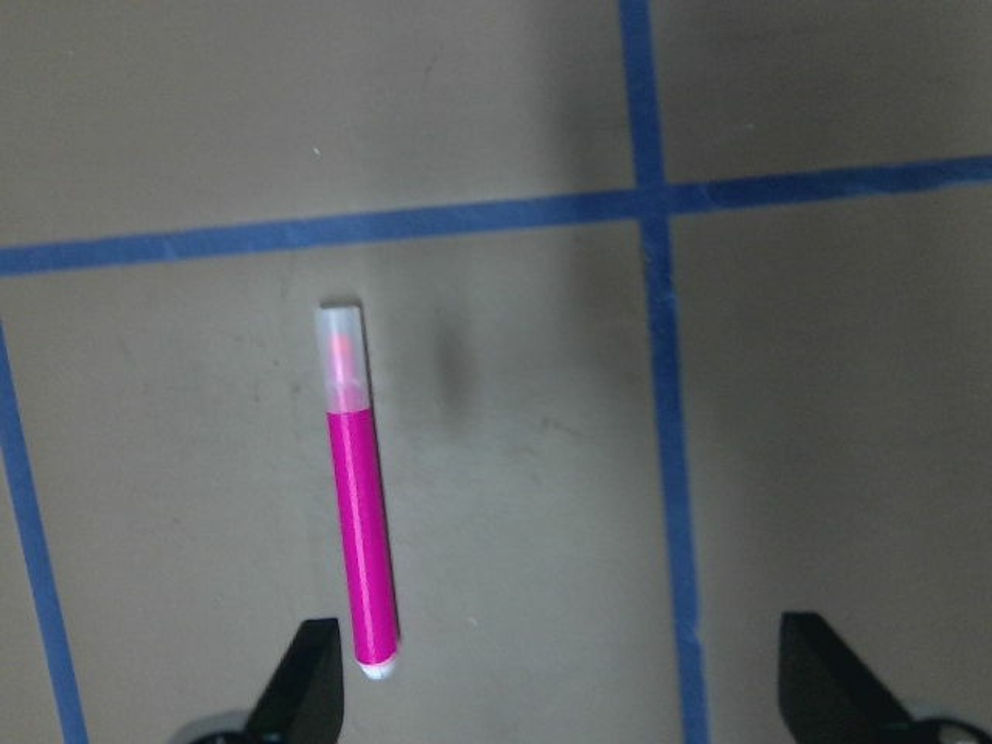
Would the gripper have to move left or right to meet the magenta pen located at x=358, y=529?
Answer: left
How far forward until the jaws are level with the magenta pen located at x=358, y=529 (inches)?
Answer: 4 in
